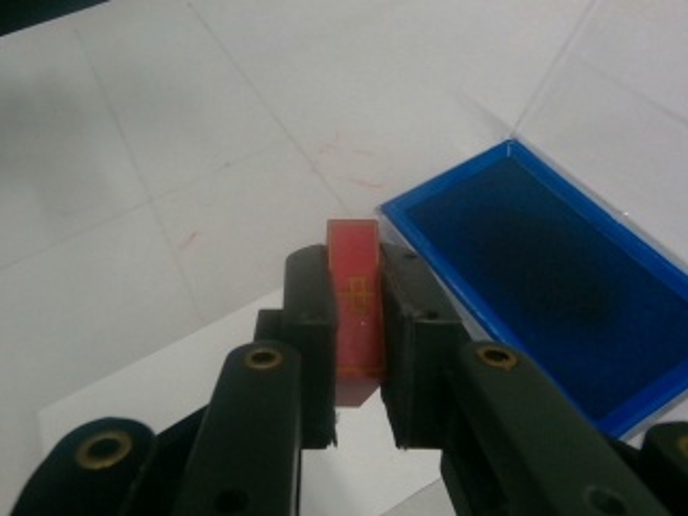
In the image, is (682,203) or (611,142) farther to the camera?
(611,142)

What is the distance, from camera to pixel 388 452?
0.183 meters

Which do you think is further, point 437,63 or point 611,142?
point 437,63

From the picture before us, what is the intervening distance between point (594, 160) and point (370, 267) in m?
0.215

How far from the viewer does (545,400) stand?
63 millimetres

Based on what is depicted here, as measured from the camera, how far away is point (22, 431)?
0.194 m

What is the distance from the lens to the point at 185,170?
10.81 inches

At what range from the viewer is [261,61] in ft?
1.081

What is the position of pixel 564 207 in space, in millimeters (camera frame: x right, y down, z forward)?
(102, -24, 225)

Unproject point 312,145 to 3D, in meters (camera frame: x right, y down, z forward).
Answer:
(-0.019, -0.068, 0.280)

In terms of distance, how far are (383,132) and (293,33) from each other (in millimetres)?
128

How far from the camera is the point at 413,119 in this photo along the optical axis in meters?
0.287

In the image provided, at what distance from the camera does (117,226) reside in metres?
0.254

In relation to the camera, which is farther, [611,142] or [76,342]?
[611,142]

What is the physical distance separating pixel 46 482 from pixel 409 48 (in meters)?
0.334

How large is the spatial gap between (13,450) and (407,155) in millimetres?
241

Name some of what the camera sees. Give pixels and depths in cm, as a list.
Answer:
- blue tray (570, 284): 20.3 cm
- small red block (355, 308): 9.3 cm

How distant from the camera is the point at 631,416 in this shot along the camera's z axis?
6.81 inches
